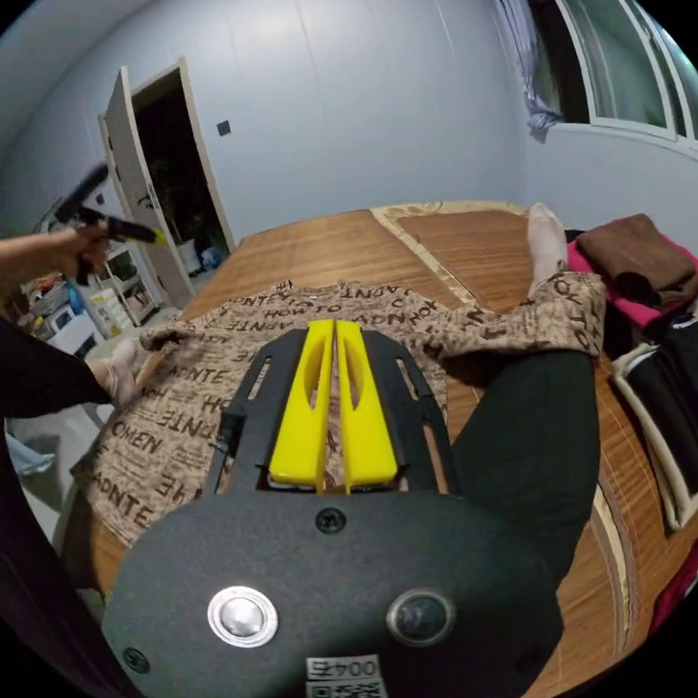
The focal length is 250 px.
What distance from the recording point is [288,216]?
6.208 ft

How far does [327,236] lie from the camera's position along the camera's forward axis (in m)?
1.037

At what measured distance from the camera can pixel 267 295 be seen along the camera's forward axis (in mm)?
645

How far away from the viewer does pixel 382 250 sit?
818 mm

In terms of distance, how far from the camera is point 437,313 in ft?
1.555

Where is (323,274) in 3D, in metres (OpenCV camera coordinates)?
(-0.078, -0.225, 0.734)

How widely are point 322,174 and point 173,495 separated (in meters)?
2.093

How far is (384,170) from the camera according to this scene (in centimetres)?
162.6

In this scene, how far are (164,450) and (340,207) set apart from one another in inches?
79.28

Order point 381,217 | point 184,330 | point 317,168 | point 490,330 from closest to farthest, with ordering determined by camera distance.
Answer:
point 490,330 → point 184,330 → point 381,217 → point 317,168

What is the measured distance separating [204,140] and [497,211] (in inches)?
88.34

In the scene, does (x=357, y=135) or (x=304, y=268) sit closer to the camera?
(x=304, y=268)

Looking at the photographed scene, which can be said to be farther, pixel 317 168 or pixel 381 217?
pixel 317 168

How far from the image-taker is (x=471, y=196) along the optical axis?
1715 mm

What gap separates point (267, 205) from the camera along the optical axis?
1826 millimetres

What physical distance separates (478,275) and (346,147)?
5.353ft

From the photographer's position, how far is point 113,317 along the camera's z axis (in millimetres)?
1912

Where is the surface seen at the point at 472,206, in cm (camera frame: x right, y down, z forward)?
(72.5, -81.3, 120.8)

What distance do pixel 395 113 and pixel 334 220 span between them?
43.91 inches

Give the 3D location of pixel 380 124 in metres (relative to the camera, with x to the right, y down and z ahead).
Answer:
(0.256, -1.642, 1.385)

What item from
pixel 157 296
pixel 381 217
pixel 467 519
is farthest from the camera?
pixel 157 296

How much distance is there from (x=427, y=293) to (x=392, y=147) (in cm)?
167.1

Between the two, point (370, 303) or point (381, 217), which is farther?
point (381, 217)
